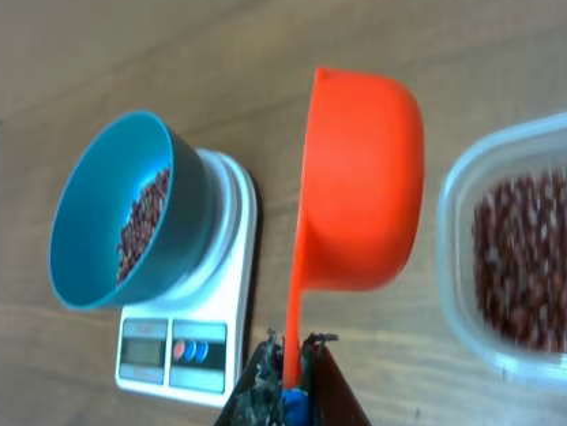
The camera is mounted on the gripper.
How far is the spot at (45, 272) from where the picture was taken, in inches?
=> 24.4
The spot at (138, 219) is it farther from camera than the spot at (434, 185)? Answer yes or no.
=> yes
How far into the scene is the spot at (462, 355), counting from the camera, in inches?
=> 10.2
